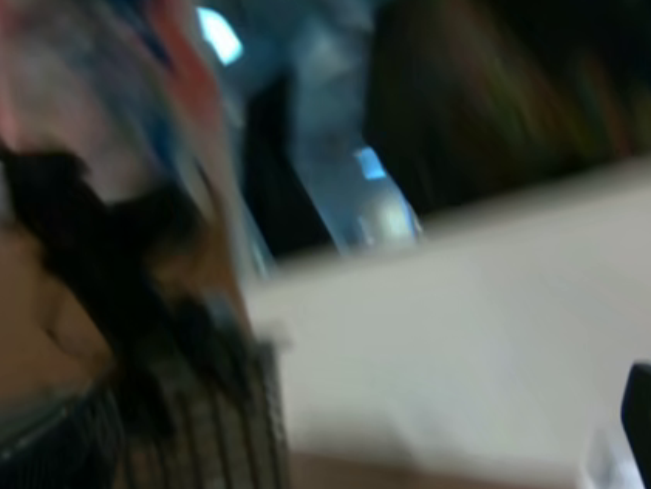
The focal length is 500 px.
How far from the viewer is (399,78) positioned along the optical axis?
1146mm

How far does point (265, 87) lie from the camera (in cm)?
151.5

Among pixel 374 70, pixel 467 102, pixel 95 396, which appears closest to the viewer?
pixel 95 396

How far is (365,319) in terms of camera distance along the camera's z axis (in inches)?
35.31

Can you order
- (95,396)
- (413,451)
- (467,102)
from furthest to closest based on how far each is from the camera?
(467,102) → (413,451) → (95,396)

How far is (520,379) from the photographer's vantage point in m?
0.691

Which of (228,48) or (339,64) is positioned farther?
(228,48)

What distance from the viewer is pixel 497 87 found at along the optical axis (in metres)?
0.965

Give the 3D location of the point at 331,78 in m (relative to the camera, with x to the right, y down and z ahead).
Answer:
(0.019, -0.437, 1.310)

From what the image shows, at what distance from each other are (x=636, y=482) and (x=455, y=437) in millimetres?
347

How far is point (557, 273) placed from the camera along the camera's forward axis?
63.1cm

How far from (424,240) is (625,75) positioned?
0.439m

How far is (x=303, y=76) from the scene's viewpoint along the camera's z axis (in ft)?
4.551

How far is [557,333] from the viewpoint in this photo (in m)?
0.643

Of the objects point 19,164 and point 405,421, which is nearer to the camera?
point 19,164

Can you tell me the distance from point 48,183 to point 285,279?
68.5 cm

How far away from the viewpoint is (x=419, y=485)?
0.706 meters

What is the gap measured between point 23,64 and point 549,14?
1.014 metres

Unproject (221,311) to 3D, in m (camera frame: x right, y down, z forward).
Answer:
(-0.090, 0.059, 0.453)

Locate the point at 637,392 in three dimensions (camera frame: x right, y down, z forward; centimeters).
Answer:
(5.6, 2.7, 8.6)

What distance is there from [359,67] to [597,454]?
3.282ft

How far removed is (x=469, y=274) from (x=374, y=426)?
36.5cm

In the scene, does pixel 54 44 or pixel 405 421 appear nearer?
pixel 405 421
